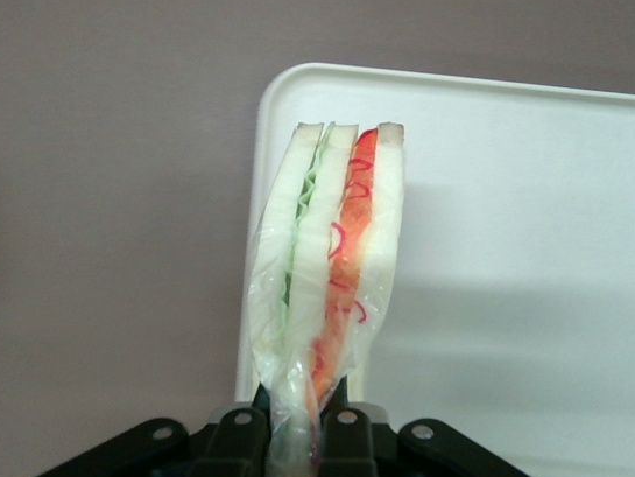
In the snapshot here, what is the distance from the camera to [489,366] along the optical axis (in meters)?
0.298

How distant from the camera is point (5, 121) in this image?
1.031ft

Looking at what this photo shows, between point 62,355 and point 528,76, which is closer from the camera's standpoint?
point 528,76

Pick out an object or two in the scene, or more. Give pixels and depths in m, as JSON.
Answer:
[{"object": "sandwich", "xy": [329, 267], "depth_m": 0.137}]

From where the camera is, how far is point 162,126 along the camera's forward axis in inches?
12.03

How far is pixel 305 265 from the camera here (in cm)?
13.7

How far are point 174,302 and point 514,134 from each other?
0.253 metres

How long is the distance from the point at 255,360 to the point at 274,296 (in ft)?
0.063

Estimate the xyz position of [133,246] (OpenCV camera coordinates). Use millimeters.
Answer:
(-125, 6, 314)

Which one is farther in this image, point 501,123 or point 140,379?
point 140,379

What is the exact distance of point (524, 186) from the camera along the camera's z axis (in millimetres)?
286

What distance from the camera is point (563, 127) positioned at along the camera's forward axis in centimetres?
28.2

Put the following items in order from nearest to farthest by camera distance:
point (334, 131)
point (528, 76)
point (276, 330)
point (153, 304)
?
point (276, 330), point (334, 131), point (528, 76), point (153, 304)

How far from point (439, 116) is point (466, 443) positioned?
227mm

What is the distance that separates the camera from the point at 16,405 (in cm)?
33.1

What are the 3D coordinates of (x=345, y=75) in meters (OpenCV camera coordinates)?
(0.018, -0.104, 0.288)

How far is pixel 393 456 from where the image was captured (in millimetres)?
108

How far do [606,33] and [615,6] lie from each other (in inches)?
0.67
